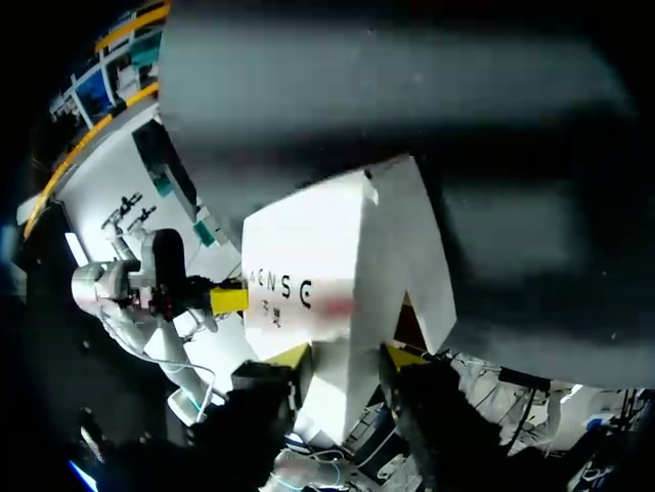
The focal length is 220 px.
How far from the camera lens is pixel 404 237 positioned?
10.2 centimetres

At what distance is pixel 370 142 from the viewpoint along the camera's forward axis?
11.1cm

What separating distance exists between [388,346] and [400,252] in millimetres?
48

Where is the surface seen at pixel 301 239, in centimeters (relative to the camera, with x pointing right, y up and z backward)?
(-2.3, 1.4, -12.1)

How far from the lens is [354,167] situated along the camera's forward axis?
13.3cm

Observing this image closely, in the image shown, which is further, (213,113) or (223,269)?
(223,269)

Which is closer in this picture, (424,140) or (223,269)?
(424,140)

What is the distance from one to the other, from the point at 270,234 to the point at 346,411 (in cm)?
13.3

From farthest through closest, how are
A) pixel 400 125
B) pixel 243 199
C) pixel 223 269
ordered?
pixel 223 269 → pixel 243 199 → pixel 400 125

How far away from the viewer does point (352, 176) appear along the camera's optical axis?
0.289 feet

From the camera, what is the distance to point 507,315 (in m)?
0.120

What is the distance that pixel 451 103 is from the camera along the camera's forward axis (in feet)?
0.215

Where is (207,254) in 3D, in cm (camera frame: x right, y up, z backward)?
(-189.5, 11.7, -258.5)

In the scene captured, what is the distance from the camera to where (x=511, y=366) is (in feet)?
0.483

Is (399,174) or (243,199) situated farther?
(243,199)

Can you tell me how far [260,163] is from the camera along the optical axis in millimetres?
205

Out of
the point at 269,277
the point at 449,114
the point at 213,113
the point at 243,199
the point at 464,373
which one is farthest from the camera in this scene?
the point at 464,373

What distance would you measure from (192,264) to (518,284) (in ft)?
10.523

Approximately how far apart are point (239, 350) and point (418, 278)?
352.8 centimetres

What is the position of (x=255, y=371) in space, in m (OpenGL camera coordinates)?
(-0.033, -0.042, -0.070)

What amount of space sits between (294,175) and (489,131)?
16.2 centimetres

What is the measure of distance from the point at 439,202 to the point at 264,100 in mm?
158

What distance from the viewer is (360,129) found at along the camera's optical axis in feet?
0.354
